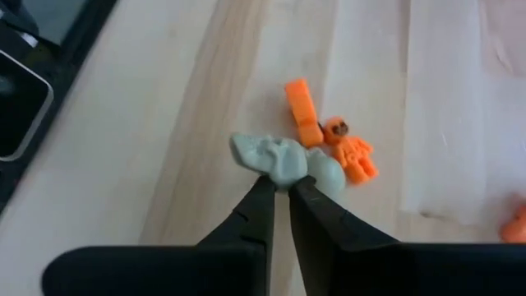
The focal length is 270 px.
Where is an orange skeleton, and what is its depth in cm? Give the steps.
Position in the image: (351, 148)
Endpoints: (287, 95), (370, 178)
Span in the image = √((370 − 287)² + (178 − 95)²) = 117 px
True span ≈ 5.7 cm
Depth = focal length × true span ÷ span in the image = 270 × 5.7 ÷ 117 = 13.2 cm
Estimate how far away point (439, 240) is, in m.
0.125
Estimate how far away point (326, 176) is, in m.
0.111
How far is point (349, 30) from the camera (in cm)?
16.6
